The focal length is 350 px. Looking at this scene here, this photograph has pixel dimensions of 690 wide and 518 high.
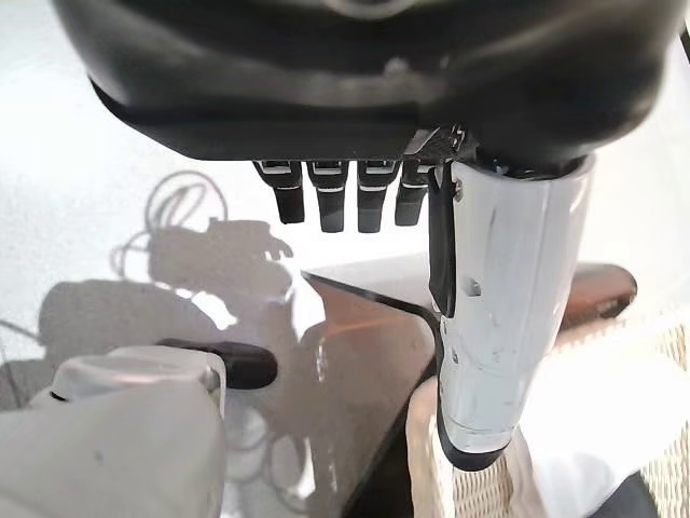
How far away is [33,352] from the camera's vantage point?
1.337 ft

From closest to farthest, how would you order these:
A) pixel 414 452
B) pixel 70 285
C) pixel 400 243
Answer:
pixel 414 452
pixel 70 285
pixel 400 243

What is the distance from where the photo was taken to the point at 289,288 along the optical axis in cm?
53.9

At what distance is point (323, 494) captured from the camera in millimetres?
538

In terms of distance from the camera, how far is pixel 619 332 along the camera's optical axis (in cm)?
29.2

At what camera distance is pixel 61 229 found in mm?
423

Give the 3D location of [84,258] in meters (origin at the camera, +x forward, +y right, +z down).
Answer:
(0.431, -0.328, 0.006)

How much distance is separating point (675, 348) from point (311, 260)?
440 millimetres

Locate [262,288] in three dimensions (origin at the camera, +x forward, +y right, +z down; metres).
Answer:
(0.521, -0.135, 0.052)

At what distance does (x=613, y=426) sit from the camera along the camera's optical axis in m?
0.288

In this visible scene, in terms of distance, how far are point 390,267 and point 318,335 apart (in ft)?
0.564

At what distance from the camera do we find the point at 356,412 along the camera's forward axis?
57.0 cm

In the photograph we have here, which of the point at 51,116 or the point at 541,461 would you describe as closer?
the point at 541,461

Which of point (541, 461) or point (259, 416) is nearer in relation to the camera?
point (541, 461)

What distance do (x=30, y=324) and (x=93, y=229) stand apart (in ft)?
0.415

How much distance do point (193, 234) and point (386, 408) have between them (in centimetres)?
40.9

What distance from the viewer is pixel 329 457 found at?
547 mm

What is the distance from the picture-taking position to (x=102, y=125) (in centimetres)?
44.7

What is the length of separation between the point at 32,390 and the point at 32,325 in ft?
0.244

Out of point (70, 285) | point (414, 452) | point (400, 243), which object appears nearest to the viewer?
point (414, 452)

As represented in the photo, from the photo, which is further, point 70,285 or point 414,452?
point 70,285

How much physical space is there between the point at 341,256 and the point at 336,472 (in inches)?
13.26

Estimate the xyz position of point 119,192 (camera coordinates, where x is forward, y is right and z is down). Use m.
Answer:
(0.449, -0.298, -0.078)
